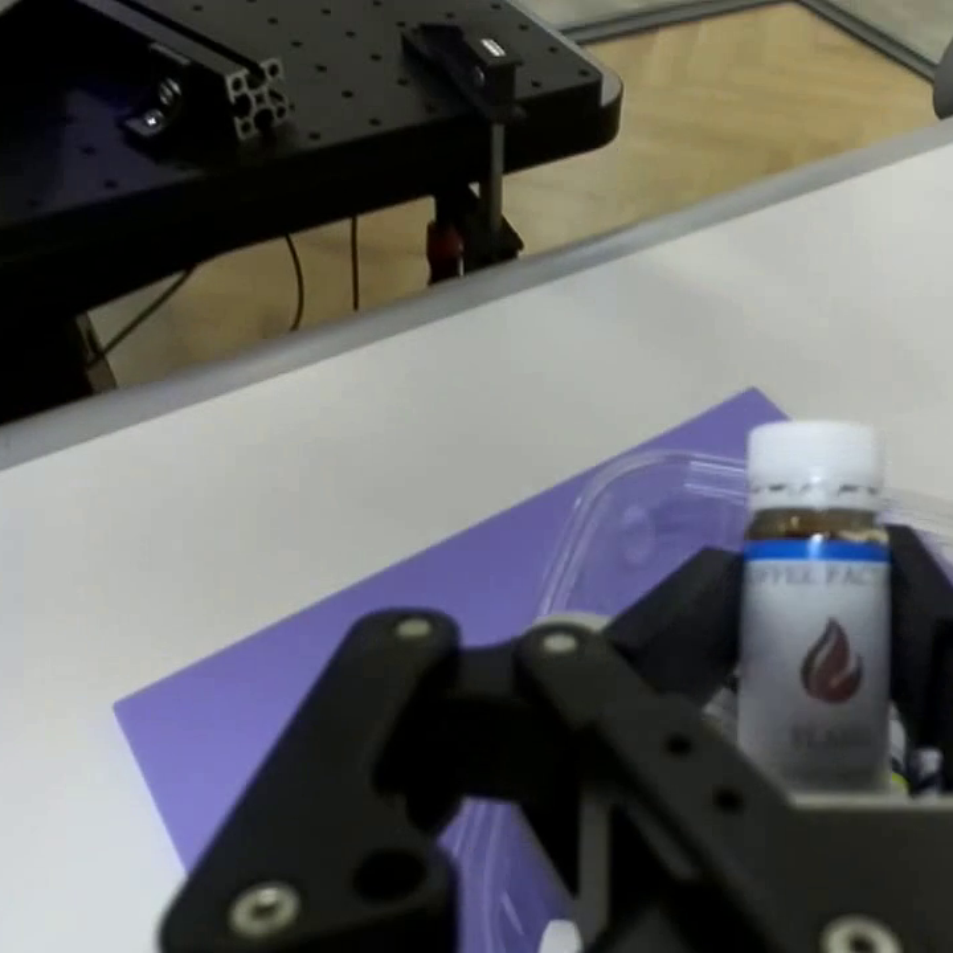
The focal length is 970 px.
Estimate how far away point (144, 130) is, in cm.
45.3
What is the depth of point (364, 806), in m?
0.092
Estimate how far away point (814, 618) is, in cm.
15.0
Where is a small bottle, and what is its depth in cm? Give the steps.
Pixel: (813, 597)
Edges: (743, 606), (888, 606)
Apparent span = 888 - 743 = 145 px
Real span ≈ 2.3 cm
Distance = focal length * real span / apparent span = 970 * 2.3 / 145 = 15.4 cm
